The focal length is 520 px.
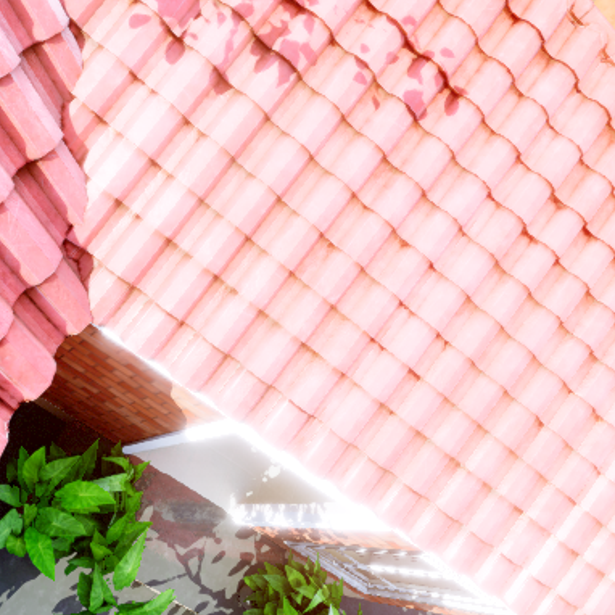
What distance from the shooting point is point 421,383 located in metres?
3.45

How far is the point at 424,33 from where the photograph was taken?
9.36 feet

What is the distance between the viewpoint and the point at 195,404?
13.0 feet

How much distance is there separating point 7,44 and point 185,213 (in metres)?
1.13

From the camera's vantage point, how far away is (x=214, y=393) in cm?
301

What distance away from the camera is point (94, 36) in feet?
7.47

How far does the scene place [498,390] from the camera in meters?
3.62

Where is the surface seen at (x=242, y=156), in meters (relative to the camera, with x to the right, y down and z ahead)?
(-0.36, -0.82, 2.69)

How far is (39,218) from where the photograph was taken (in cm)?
226

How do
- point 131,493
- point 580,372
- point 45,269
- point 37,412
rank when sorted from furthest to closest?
point 37,412 > point 131,493 > point 580,372 > point 45,269

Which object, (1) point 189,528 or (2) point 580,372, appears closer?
(2) point 580,372

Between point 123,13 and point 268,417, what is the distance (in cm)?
236

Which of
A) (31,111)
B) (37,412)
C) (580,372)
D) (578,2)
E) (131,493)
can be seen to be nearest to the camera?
(31,111)

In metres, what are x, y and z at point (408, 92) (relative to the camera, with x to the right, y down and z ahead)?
(0.54, -1.20, 2.85)

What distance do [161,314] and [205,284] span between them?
0.95 feet

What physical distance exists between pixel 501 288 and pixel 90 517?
136 inches

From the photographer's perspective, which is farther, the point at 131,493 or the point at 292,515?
the point at 292,515

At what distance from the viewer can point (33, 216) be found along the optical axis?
216 centimetres

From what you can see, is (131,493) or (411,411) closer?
(411,411)

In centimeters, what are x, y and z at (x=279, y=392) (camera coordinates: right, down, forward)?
(-19, 49, 317)

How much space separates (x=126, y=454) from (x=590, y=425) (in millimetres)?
4224

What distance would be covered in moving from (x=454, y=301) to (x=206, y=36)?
82.9 inches

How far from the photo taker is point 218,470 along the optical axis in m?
6.22
